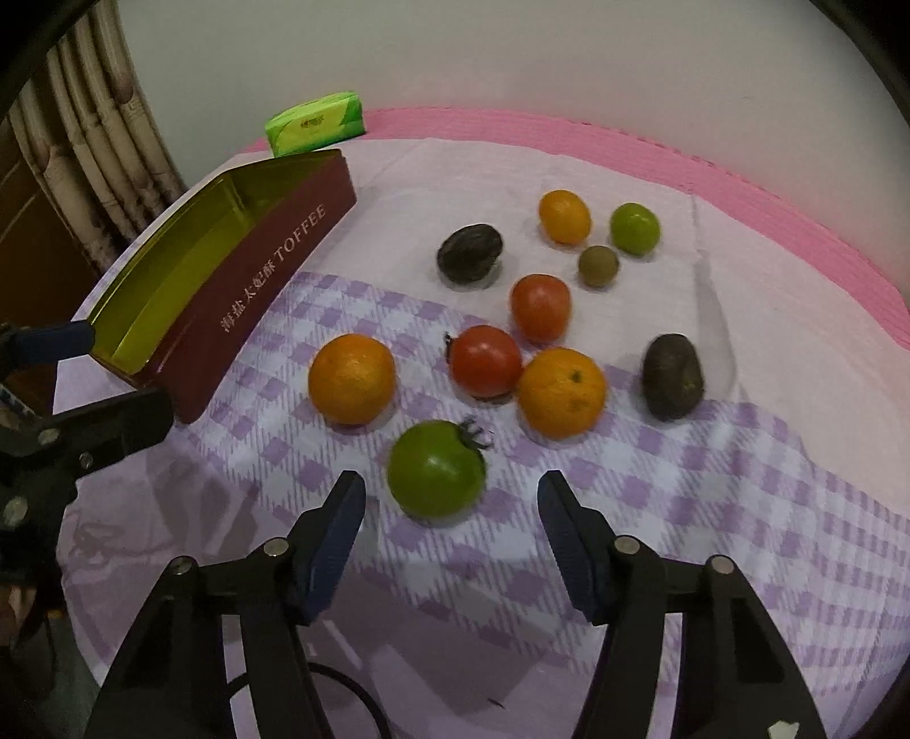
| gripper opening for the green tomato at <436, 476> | 4 cm |
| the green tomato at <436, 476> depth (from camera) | 11 cm |
